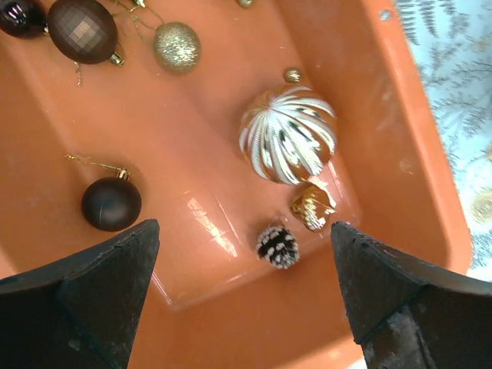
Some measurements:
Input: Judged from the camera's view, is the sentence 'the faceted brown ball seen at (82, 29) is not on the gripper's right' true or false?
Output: True.
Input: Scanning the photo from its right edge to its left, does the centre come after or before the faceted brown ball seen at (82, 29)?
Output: Before.
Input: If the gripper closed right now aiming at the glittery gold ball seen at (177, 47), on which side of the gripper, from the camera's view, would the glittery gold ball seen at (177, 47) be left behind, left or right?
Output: Left.
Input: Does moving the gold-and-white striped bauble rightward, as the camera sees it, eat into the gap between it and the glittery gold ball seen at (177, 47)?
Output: No.
